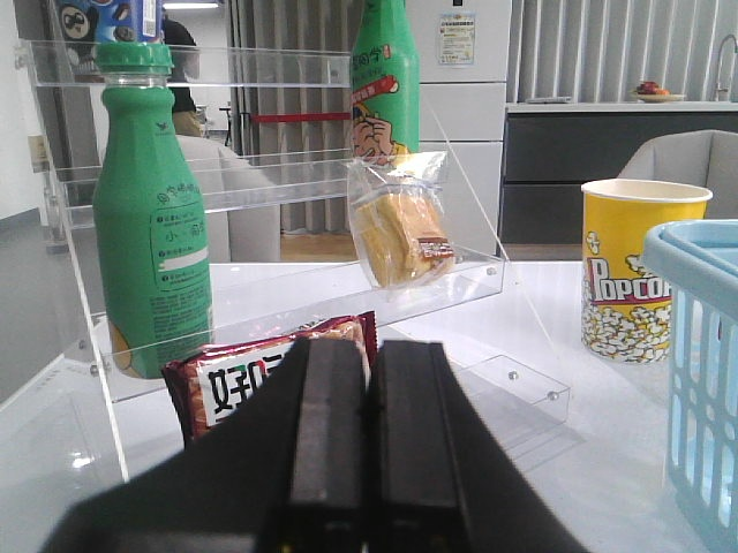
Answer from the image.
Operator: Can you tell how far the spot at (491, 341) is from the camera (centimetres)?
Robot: 64.9 centimetres
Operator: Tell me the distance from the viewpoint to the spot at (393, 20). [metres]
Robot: 0.493 metres
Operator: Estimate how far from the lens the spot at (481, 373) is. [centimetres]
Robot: 57.6 centimetres
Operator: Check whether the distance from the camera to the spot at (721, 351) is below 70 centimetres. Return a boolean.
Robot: True
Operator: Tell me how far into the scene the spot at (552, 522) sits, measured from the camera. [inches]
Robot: 2.7 inches
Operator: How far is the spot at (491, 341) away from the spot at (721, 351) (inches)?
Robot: 13.7 inches
